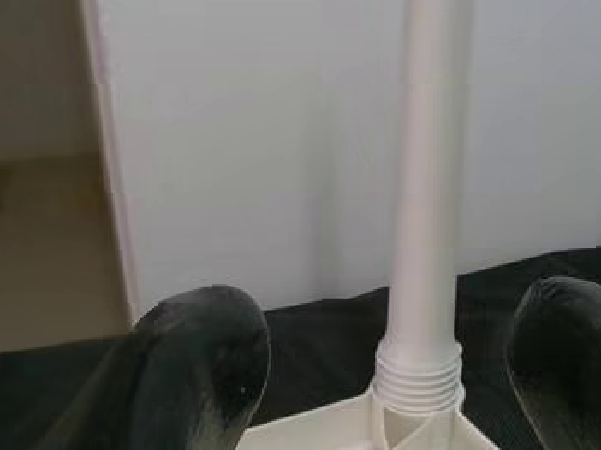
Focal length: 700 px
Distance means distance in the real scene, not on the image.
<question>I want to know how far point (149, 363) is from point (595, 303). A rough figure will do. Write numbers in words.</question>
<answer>Five centimetres</answer>
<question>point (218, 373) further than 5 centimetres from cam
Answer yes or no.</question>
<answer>Yes</answer>
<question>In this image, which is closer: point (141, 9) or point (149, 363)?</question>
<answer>Point (149, 363)</answer>
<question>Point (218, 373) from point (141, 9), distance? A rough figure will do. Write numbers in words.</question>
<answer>Forty-six centimetres</answer>
